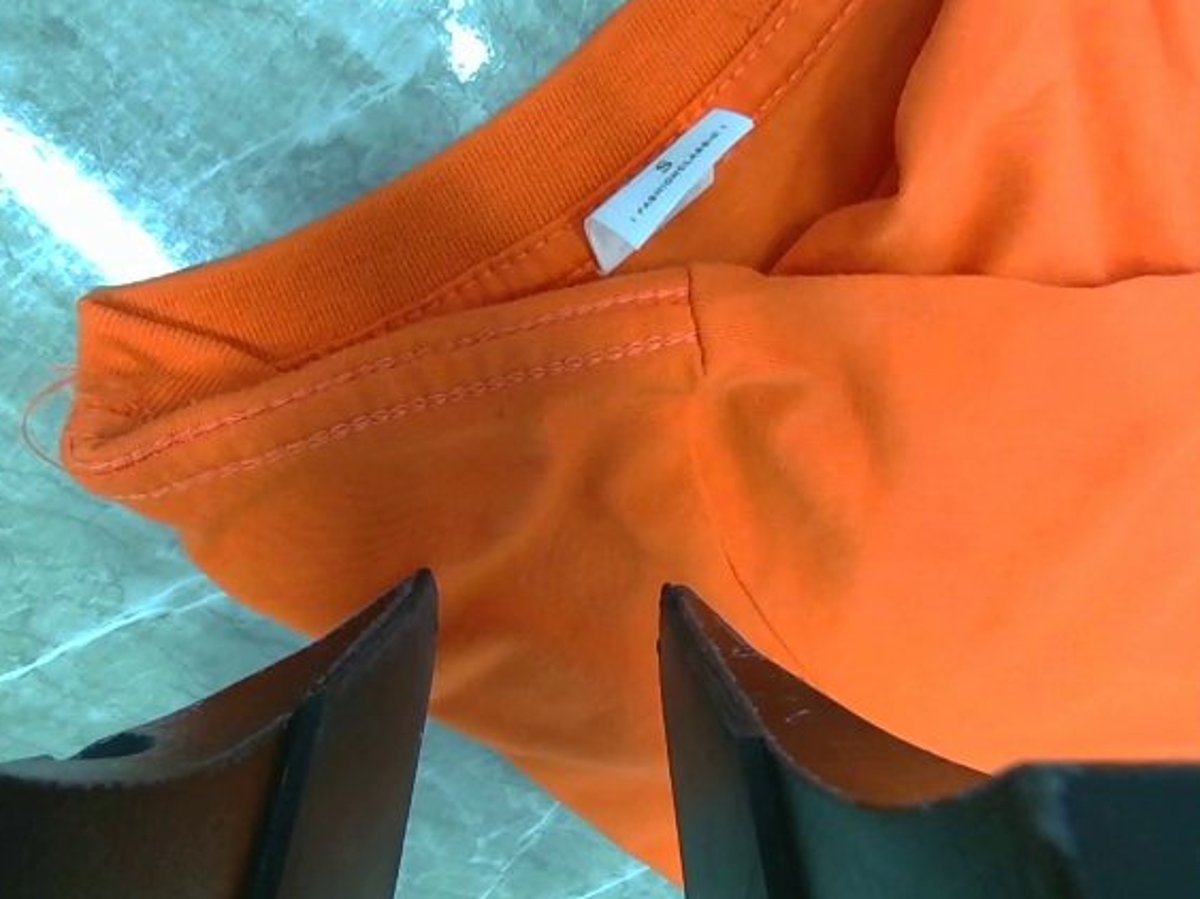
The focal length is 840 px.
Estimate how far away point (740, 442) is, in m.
0.164
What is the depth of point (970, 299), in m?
0.160
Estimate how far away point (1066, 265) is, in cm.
16.4
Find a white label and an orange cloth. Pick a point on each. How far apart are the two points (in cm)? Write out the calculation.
White label: at (678, 175), depth ≈ 13.8 cm
Orange cloth: at (919, 397), depth ≈ 16.7 cm
Difference across the image ≈ 6.1 cm
Depth difference = 16.7 - 13.8 = 2.9 cm
Straight-line distance = sqrt(difference across the image^2 + depth difference^2) = sqrt(6.1^2 + 2.9^2) = 6.8 cm
